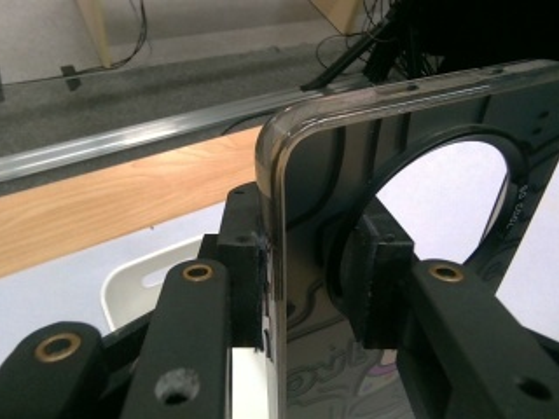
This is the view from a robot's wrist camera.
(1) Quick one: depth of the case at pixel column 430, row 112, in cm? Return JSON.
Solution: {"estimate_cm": 6.5}
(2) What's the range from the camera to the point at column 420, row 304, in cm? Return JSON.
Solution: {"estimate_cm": 6.8}
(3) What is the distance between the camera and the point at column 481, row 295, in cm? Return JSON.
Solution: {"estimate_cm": 6.6}
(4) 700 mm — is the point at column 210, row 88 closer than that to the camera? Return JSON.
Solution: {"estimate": false}
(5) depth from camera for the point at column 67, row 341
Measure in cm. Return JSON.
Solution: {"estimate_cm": 5.9}
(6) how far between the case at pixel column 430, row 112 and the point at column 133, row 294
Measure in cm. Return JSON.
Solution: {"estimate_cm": 24.8}
